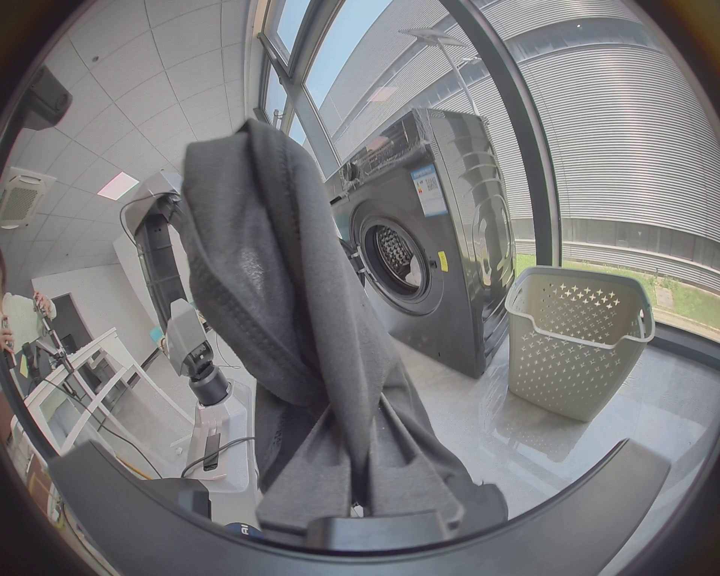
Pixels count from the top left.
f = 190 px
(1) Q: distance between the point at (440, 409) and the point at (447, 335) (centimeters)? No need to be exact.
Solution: About 27 cm.
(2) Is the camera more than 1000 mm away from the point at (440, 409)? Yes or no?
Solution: No.
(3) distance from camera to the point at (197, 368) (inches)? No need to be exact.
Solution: Maybe 13 in.
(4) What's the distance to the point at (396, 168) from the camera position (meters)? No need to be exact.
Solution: It's roughly 0.43 m from the lens.
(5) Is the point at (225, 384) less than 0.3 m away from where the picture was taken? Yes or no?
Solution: No.
